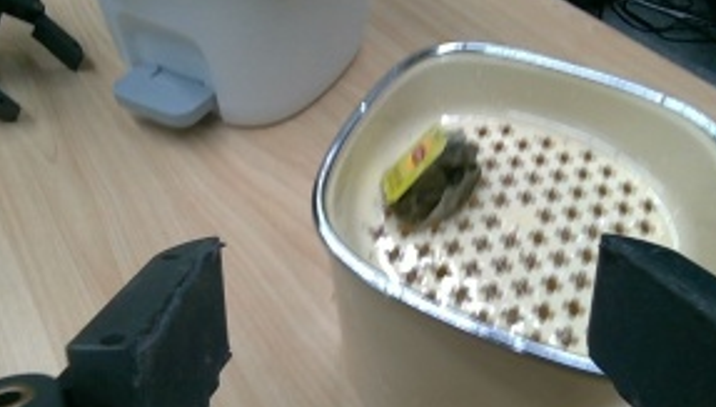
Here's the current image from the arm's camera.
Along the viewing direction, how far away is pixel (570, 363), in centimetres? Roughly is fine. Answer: ~15 cm
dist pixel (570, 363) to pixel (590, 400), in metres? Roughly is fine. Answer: ~0.03 m
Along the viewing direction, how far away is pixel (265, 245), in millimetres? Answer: ~328 mm
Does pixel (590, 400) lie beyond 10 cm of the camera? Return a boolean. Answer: true
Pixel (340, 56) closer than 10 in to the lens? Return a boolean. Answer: false
